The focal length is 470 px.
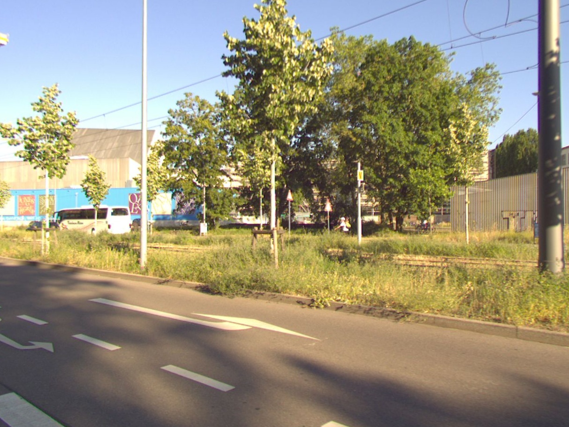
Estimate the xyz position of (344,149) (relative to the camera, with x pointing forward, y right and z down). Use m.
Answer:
(39.14, 5.06, -5.23)

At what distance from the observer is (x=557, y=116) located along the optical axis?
7.26m

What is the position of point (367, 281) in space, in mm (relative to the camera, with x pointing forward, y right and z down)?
(8125, 1445, 1146)

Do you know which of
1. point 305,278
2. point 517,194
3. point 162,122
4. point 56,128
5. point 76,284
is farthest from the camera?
point 162,122

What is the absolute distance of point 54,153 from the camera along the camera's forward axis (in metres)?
17.4

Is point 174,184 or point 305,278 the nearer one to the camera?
point 305,278

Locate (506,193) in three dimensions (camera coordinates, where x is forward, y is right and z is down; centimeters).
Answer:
(3706, 1779, -155)

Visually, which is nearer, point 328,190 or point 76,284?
point 76,284

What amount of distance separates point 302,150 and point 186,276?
39832 millimetres

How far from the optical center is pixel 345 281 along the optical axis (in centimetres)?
825

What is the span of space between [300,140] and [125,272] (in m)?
38.3

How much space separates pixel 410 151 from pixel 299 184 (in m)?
12.7

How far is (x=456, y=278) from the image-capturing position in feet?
27.9

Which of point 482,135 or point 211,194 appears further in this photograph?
point 211,194

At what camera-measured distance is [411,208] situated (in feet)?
118

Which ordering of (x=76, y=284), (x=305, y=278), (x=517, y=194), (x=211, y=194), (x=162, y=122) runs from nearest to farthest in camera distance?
(x=305, y=278) < (x=76, y=284) < (x=517, y=194) < (x=211, y=194) < (x=162, y=122)

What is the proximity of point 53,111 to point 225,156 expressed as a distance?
94.3ft

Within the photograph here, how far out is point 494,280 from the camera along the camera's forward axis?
811cm

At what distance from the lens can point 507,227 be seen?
37044 mm

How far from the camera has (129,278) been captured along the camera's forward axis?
10.9 meters

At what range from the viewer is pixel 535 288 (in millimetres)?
6814

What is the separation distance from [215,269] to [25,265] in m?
8.80

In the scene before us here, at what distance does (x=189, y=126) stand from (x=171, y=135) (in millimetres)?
2204
